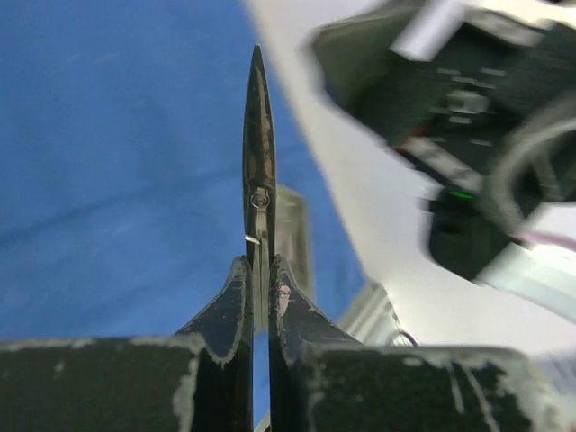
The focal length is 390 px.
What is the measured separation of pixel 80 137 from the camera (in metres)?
0.385

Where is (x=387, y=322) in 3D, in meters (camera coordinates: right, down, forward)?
(0.200, 0.216, 0.795)

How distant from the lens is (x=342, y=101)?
0.711 ft

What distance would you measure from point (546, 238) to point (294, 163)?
1.399ft

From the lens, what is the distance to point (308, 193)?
2.269ft

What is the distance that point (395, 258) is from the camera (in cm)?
79.9

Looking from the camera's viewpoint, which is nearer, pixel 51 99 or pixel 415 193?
pixel 51 99

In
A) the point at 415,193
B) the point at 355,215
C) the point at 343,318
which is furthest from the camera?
the point at 355,215

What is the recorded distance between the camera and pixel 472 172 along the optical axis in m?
0.223

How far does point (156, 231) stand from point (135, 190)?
5.1cm

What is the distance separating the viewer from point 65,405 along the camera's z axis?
29 mm

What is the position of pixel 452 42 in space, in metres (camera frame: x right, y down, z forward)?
(0.098, -0.103, 0.236)

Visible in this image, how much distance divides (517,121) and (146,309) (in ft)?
1.152

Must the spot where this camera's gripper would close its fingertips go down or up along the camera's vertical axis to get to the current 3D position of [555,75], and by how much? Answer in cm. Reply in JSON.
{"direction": "up", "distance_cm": 9.2}

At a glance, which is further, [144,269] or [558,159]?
[144,269]

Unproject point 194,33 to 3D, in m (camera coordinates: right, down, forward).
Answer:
(-0.141, -0.274, 0.576)

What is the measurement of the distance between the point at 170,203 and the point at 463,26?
0.339m

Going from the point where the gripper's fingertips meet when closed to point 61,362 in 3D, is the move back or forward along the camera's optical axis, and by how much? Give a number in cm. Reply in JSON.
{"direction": "back", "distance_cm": 11.7}

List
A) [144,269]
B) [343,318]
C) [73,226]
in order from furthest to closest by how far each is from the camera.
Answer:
1. [343,318]
2. [144,269]
3. [73,226]

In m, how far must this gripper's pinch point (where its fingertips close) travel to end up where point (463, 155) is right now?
0.145

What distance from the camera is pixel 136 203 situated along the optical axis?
415 mm

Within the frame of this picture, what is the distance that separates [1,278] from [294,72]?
65.3 cm

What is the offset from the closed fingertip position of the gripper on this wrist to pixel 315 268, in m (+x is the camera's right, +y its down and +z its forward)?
(0.054, 0.068, 0.494)

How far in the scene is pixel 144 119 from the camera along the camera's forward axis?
1.498ft

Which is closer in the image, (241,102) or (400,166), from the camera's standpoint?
(241,102)

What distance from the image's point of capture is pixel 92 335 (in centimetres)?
34.0

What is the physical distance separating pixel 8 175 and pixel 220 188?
250mm
